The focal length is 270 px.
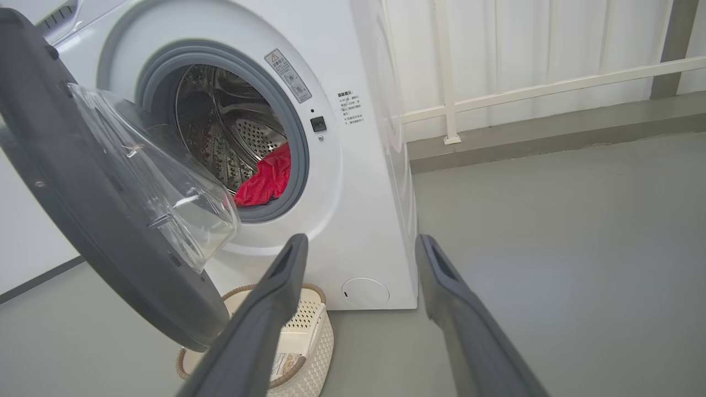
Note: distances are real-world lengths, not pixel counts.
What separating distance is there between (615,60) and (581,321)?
100.9 cm

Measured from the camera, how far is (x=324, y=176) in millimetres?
465

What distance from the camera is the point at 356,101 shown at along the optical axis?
37.2cm

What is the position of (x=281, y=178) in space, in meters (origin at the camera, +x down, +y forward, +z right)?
(-0.036, 0.594, -0.156)

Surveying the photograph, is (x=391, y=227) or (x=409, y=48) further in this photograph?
(x=409, y=48)

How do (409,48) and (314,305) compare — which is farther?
(409,48)

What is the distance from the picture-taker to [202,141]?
0.680m

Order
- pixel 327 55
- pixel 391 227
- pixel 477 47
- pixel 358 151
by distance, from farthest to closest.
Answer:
pixel 477 47 → pixel 391 227 → pixel 358 151 → pixel 327 55

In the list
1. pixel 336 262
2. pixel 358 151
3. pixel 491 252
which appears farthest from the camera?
pixel 491 252

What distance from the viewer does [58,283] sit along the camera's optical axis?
1.201 metres

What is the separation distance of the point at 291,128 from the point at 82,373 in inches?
36.00

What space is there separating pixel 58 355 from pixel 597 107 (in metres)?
2.113

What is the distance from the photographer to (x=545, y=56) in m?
0.948

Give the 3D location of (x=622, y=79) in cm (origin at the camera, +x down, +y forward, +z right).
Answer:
(-42.9, 93.7, 100.3)

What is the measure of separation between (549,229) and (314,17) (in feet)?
2.408

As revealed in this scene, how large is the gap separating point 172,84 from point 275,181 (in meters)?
0.257

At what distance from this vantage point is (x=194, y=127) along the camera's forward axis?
0.641 m

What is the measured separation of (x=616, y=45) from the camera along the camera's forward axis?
2.946 ft

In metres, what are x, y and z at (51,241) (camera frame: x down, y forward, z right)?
(0.229, 1.229, -1.464)

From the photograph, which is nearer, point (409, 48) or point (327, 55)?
point (327, 55)

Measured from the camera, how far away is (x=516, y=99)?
101.2 cm

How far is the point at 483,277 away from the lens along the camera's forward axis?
24.24 inches

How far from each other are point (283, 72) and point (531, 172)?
0.923 metres
